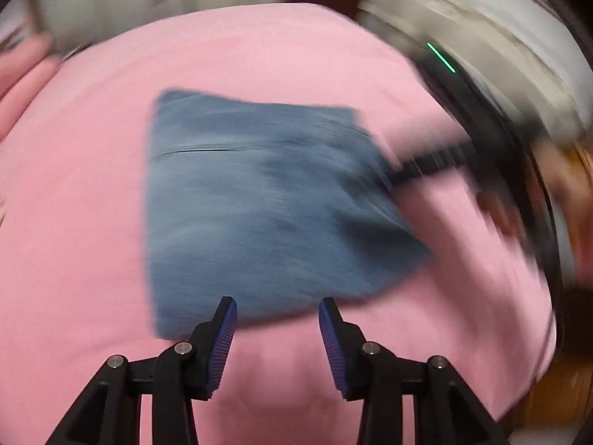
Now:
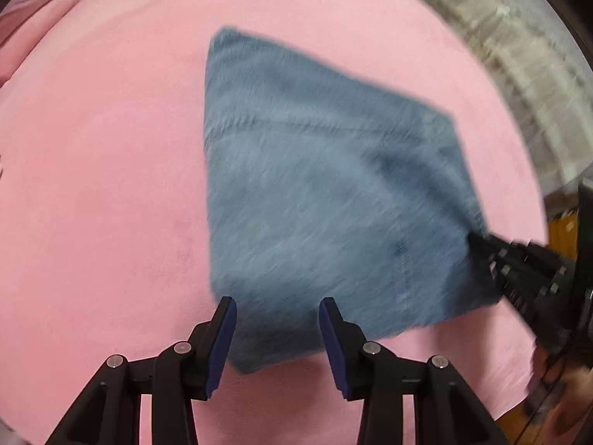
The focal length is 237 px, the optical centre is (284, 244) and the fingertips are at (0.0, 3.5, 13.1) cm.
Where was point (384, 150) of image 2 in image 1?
[277, 155]
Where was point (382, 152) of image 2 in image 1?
[274, 157]
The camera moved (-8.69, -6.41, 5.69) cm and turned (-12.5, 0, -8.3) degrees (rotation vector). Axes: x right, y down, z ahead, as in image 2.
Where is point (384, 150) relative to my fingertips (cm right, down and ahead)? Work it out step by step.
Match in image 1: (277, 155)
Lens distortion: too large to triangulate
Depth by eye ≈ 17.5 cm
Right of the camera ≈ 8.5 cm
Down from the camera ≈ -7.9 cm
Offset = (right, down, depth) − fingertips = (8.5, -7.9, 17.5) − (0.0, 3.5, 13.1) = (8.5, -11.4, 4.4) cm
Would the fingertips close on that exact spot? no
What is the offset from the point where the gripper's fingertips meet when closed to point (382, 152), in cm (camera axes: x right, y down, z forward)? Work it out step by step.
Match in image 1: (274, 157)
Lens distortion: too large to triangulate
Depth by eye ≈ 17.5 cm
Right of the camera ≈ 8.2 cm
Down from the camera ≈ -7.6 cm
Offset = (right, down, depth) − fingertips = (8.2, -7.6, 17.5) − (0.0, 3.5, 13.1) = (8.2, -11.1, 4.4) cm
Would the fingertips close on that exact spot? no
